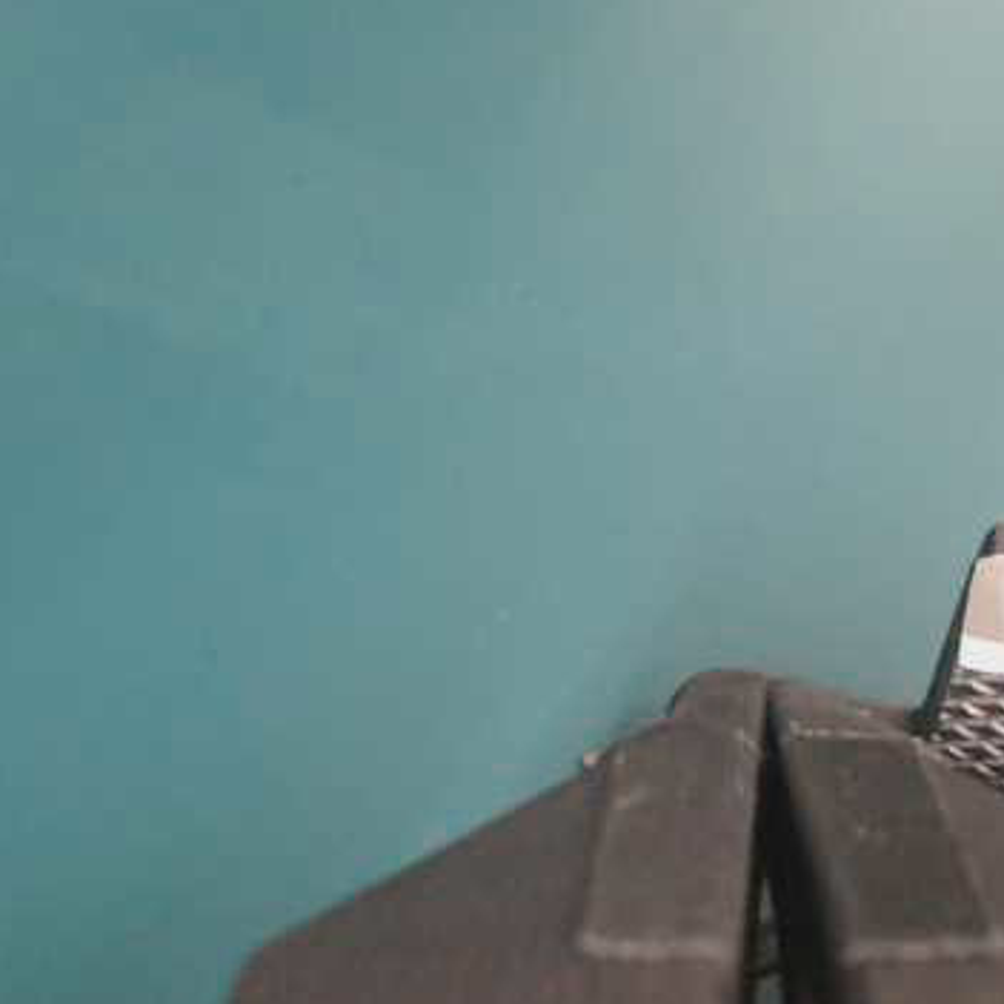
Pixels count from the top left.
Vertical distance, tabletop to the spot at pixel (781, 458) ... 0.0 centimeters
